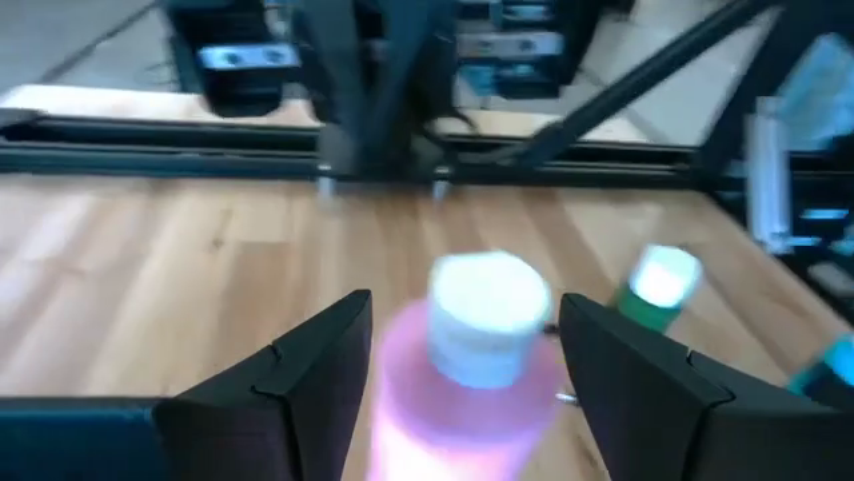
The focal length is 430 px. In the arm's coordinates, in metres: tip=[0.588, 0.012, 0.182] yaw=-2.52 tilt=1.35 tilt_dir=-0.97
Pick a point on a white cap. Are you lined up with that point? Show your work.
White cap: at (487, 310)
Spot straight below the gripper: (469, 319)
Gap right in the image ≈ 0.001 m
Gap up in the image ≈ -0.011 m (measured in the arm's xy plane; from this camera angle, the point appears above the landing spot)
Image right, in the arm's axes = (cos(yaw), sin(yaw)) = (cos(-2.52), sin(-2.52)) = (-0.813, -0.582)
Image up, in the arm's axes = (-sin(yaw), cos(yaw)) = (0.582, -0.813)
Move = gap right · image right + gap up · image up = 0.001 · (-0.813, -0.582) + (-0.011) · (0.582, -0.813) = (-0.007, 0.008) m
Goal = tip + move = (0.588, 0.012) + (-0.007, 0.008) = (0.581, 0.020) m
Distance to move = √((-0.007)² + 0.008²) = 0.011 m
Lined up (within 0.02 m)? 0.011 < 0.02, so yes
